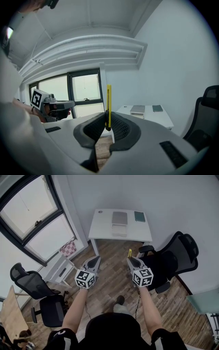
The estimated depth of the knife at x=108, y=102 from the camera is 0.11 m.
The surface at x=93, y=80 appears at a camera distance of 1.37 m.
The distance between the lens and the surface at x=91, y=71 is 1.31 m.
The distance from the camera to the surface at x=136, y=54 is 1.18 m.
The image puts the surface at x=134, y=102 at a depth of 1.20 m.
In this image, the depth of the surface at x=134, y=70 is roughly 1.26 m.
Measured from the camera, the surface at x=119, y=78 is 1.19 m away.
